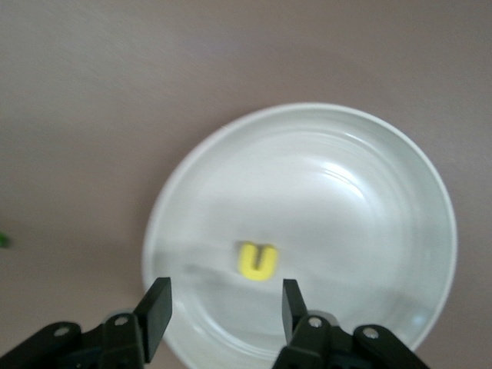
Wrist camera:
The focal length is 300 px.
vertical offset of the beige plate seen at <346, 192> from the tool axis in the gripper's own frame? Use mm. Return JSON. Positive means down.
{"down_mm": -50}
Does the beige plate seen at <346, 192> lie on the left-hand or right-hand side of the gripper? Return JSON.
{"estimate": "right"}
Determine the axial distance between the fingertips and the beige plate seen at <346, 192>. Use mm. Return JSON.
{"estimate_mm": 45}
